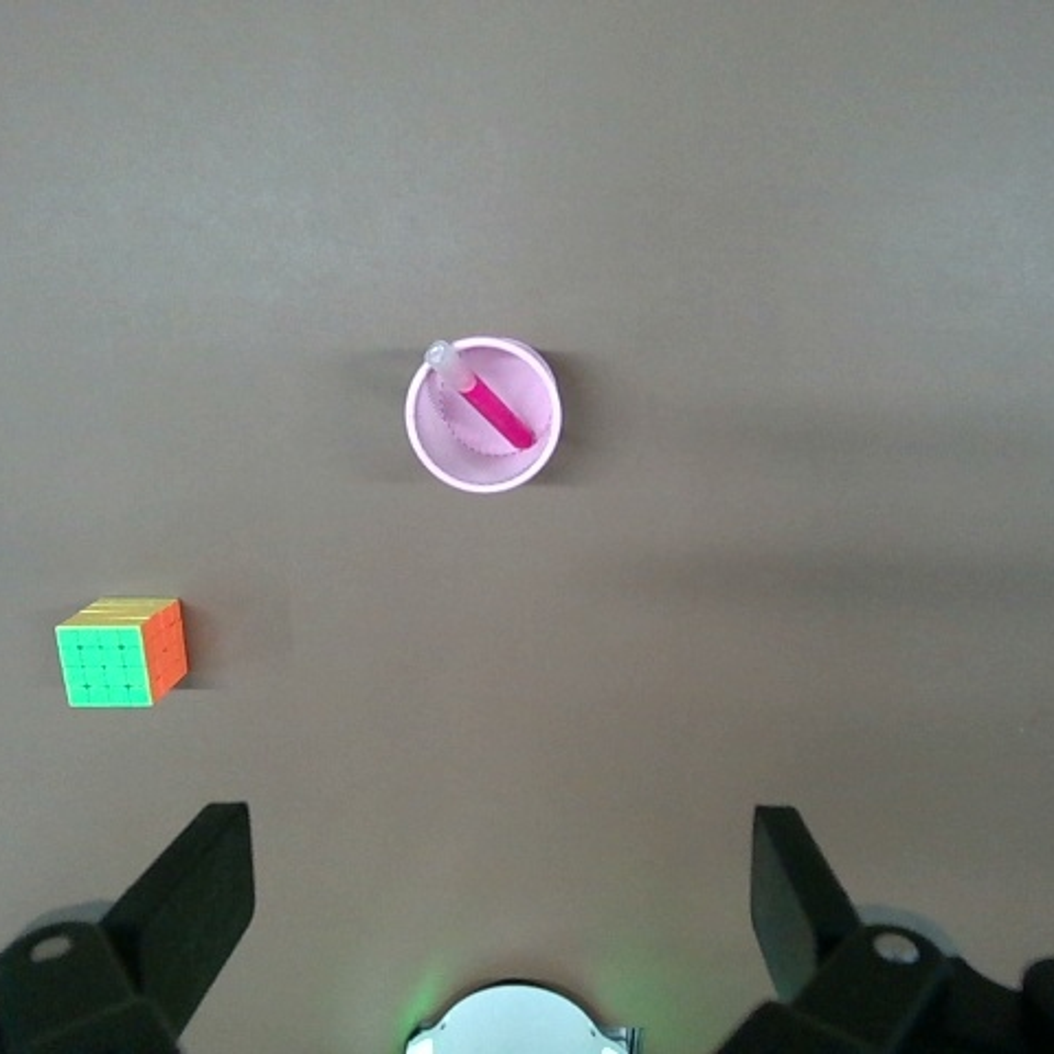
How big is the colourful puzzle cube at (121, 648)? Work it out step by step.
Physical size ≈ 7.8 cm
Endpoints: (121, 598), (121, 705)
Size in the image = 705 − 598 = 107 px
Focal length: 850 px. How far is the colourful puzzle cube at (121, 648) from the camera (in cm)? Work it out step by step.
Distance = focal length × physical size ÷ size in the image = 850 × 7.8 ÷ 107 = 62.0 cm
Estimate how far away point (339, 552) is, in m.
0.612
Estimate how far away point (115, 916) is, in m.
0.117
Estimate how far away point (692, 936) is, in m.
0.690
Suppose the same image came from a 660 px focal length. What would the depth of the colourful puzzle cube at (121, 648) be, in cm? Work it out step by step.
Distance = focal length × physical size ÷ size in the image = 660 × 7.8 ÷ 107 = 48.1 cm
